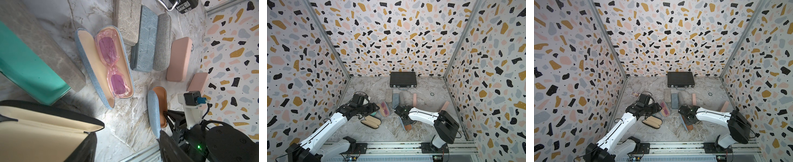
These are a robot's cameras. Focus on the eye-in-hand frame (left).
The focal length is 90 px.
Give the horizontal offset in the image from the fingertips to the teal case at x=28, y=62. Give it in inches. The TCP must translate sideways to align with the teal case at x=28, y=62, by 6.4 inches to the left.
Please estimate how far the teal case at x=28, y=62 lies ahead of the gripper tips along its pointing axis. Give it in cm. Only counting the approach direction, the teal case at x=28, y=62 is forward of the fingertip plane by 8.5 centimetres.
